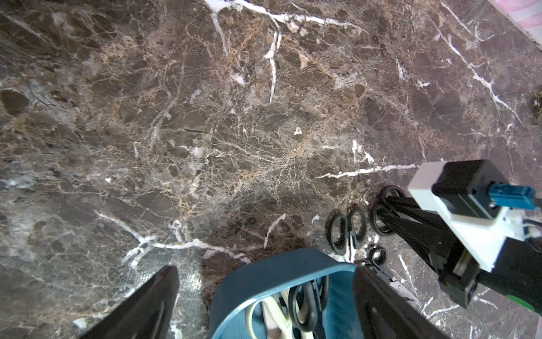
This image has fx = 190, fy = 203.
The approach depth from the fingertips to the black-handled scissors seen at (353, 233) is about 121 millimeters.
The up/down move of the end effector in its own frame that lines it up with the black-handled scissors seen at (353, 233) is 92 millimeters down.
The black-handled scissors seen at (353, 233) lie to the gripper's right.
